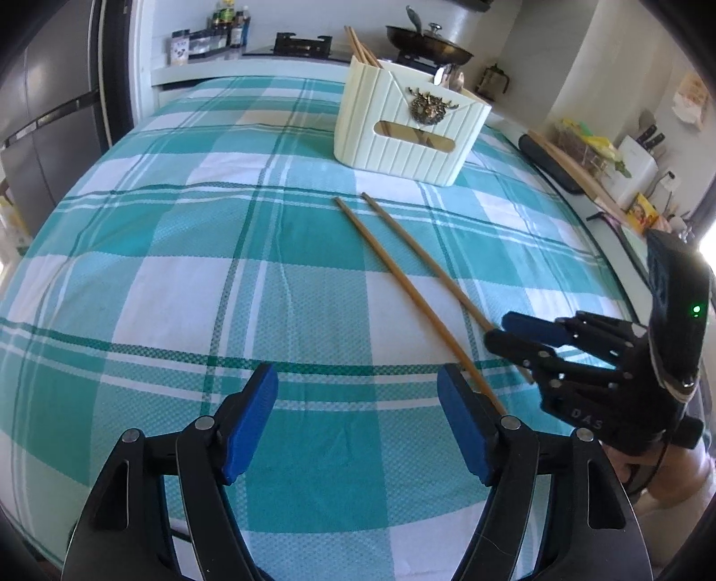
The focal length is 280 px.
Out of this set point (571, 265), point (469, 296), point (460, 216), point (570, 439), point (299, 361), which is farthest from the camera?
point (571, 265)

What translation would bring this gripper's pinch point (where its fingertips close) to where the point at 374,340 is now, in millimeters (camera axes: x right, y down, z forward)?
(12, -6, 45)

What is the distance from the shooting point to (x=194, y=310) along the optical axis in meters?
0.157

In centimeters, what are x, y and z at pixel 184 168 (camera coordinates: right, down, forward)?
(-18.7, -14.0, 23.7)

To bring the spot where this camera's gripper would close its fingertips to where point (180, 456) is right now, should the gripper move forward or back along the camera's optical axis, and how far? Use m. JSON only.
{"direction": "back", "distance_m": 0.075}

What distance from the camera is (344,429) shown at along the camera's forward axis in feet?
0.454

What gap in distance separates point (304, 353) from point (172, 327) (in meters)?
0.087

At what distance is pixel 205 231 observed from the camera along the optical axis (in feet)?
0.639

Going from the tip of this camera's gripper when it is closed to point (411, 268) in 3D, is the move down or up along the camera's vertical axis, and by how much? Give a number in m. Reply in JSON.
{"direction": "up", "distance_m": 0.057}

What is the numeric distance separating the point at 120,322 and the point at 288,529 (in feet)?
0.536

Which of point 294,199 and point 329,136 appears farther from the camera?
point 329,136

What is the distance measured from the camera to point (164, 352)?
135 mm

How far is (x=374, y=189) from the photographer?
0.277 m

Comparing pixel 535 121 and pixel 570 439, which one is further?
pixel 535 121

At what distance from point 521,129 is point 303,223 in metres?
0.728

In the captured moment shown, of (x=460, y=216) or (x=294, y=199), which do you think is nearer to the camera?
(x=294, y=199)

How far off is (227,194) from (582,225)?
60.2cm

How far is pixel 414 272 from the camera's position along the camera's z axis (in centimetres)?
21.9

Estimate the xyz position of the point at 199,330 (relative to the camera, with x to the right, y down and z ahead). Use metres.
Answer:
(-0.096, 0.021, 0.151)

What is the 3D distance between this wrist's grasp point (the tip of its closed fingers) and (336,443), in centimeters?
4.5

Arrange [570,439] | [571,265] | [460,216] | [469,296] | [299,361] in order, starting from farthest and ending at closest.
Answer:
[571,265] → [460,216] → [469,296] → [299,361] → [570,439]

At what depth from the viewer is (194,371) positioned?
5.33 inches

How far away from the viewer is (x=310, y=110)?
0.396 metres

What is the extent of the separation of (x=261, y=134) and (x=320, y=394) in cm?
33.3

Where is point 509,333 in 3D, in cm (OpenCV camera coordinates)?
(10.6, 2.6, 16.8)

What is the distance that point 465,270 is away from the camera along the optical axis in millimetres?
234

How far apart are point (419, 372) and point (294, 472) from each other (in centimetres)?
9.7
